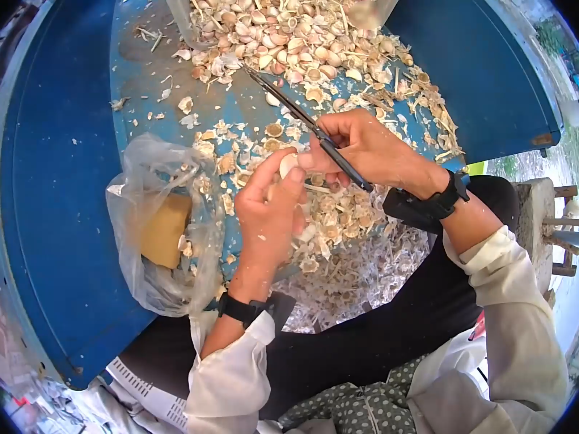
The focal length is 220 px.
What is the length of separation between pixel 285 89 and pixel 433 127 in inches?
11.15

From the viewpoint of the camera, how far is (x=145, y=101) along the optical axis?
29.3 centimetres

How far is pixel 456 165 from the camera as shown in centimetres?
33.8

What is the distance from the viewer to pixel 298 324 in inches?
23.65

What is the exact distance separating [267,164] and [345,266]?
1.248 feet

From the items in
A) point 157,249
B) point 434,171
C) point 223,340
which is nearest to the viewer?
point 434,171

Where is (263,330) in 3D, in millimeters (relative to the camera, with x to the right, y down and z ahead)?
(-29, 126, 225)

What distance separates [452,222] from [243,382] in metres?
0.292

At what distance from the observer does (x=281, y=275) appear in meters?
0.310

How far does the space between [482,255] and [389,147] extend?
0.164 meters

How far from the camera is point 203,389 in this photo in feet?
0.598

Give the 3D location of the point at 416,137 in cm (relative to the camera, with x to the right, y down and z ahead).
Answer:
(22.7, -14.2, 33.3)

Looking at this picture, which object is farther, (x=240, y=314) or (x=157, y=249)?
(x=157, y=249)

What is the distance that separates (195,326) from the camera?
23.5cm

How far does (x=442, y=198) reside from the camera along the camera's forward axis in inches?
7.49

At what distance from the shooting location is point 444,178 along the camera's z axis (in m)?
0.180

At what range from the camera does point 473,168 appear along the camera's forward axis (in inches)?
23.67

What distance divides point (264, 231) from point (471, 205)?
0.227m

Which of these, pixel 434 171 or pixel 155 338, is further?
pixel 155 338

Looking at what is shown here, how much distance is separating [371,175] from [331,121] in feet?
0.229

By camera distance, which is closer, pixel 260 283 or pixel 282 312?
pixel 260 283

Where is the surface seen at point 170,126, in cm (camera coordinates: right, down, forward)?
(-19.3, -14.7, 30.3)

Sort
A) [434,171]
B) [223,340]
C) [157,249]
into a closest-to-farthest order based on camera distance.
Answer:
[434,171] < [223,340] < [157,249]
